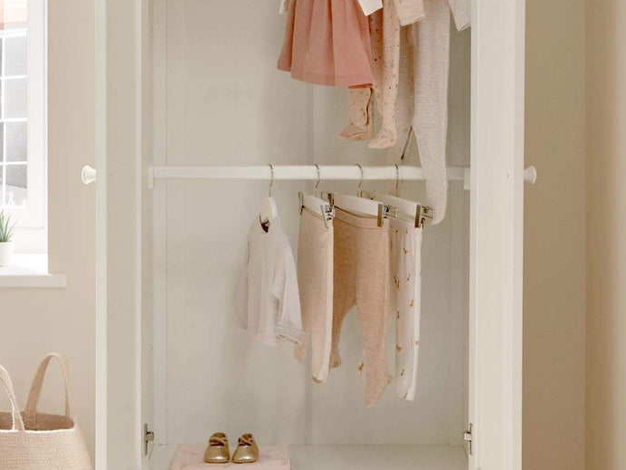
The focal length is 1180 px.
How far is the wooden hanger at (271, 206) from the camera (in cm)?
265.0
